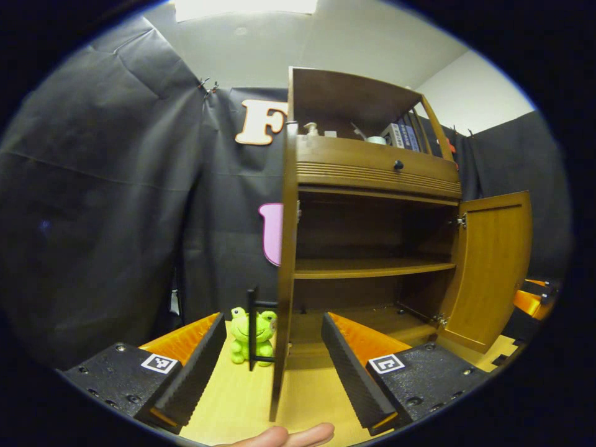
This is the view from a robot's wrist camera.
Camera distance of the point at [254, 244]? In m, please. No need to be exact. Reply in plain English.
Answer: The range from the camera to the point at [254, 244] is 0.28m.
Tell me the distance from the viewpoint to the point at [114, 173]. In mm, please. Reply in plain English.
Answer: In camera coordinates, the point at [114, 173] has a depth of 130mm.
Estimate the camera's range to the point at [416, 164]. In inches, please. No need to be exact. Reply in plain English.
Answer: The camera is separated from the point at [416, 164] by 6in.
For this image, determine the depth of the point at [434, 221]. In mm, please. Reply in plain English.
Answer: From the lens, the point at [434, 221] is about 235mm away.
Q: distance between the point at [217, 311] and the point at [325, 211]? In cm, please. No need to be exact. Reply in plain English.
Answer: The distance of the point at [217, 311] from the point at [325, 211] is about 23cm.
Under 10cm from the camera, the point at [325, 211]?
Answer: no
